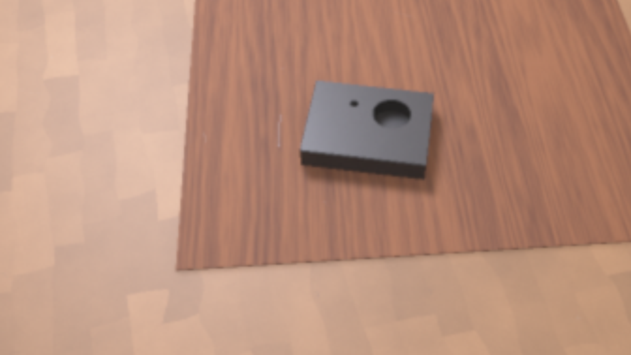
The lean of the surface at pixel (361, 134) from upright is 90 deg.
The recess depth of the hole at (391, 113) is 0.01 metres.
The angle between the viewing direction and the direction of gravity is 36 deg.
